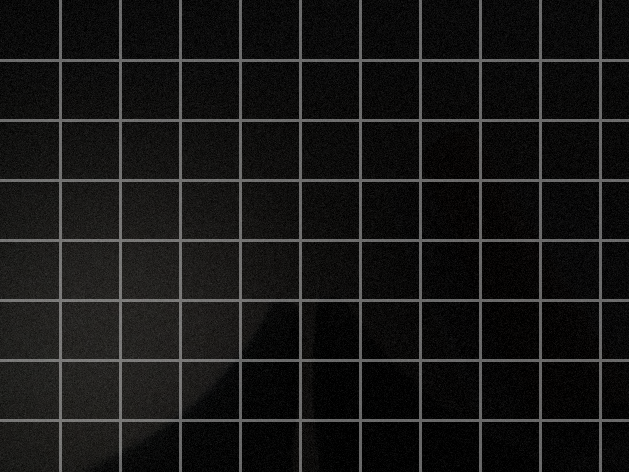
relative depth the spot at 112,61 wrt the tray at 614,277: 217 millimeters
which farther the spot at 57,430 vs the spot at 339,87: the spot at 339,87
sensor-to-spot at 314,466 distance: 289 millimeters
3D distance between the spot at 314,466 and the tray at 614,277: 263 millimeters
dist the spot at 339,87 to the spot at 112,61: 263 millimeters
